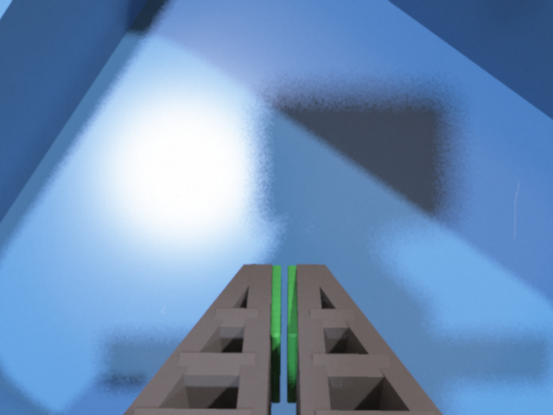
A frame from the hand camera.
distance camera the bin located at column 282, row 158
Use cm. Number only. 16.9
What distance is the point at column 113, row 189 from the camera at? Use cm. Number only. 16.9
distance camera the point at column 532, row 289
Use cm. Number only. 17.4
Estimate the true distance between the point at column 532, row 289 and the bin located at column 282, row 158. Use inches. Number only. 3.5
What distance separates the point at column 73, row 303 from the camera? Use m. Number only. 0.171
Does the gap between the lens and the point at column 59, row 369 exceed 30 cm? no
